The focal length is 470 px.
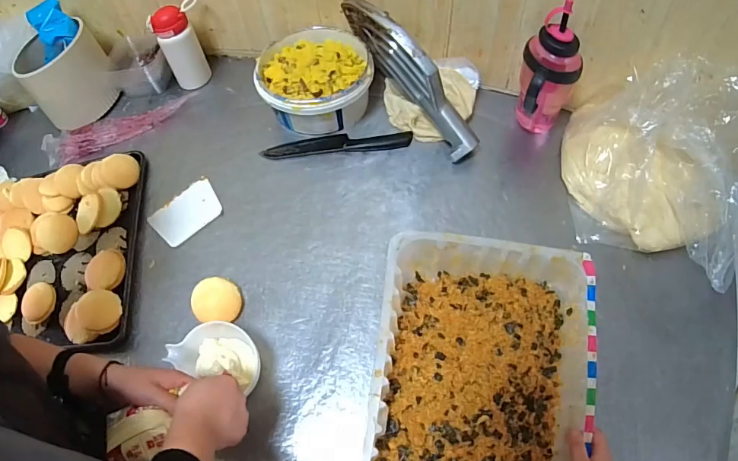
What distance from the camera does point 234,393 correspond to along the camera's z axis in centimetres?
48.1

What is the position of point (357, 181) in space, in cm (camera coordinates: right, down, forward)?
(-1.9, -8.3, 79.2)

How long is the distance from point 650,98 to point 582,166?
0.559 feet

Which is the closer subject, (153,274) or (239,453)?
(239,453)

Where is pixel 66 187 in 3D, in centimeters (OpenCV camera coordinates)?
(-57.1, -10.0, 76.3)

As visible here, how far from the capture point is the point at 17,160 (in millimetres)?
865

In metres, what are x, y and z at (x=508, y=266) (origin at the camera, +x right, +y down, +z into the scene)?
(0.200, 0.047, 0.649)

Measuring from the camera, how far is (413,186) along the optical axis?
2.560ft

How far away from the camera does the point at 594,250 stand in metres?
0.730

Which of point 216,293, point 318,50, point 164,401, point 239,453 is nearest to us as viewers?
point 164,401

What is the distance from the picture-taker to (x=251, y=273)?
0.723 m

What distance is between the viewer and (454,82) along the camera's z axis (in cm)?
81.7

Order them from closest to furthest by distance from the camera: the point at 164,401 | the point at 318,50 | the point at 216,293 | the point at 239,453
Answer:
the point at 164,401, the point at 239,453, the point at 216,293, the point at 318,50

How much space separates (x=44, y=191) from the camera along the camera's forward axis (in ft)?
2.515

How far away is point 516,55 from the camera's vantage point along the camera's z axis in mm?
785

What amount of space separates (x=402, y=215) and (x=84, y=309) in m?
0.534

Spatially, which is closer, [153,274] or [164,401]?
[164,401]

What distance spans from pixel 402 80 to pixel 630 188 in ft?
1.405

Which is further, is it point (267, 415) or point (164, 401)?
point (267, 415)

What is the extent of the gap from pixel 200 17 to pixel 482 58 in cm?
55.8

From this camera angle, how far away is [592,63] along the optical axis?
0.736m

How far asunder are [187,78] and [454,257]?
0.643 m

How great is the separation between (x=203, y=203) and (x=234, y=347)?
0.278 meters
